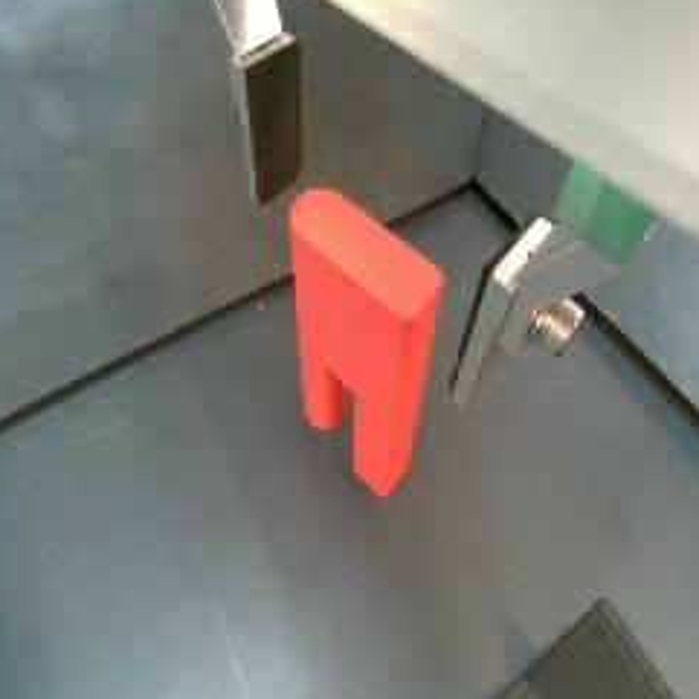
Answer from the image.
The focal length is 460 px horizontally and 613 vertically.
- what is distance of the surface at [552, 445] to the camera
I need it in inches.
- Roughly 10 in from the viewpoint.
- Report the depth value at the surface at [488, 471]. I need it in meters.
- That's 0.24 m.
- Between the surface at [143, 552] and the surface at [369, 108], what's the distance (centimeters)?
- The distance is about 24 cm.
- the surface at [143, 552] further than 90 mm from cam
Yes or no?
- Yes
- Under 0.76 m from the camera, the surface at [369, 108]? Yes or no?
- Yes
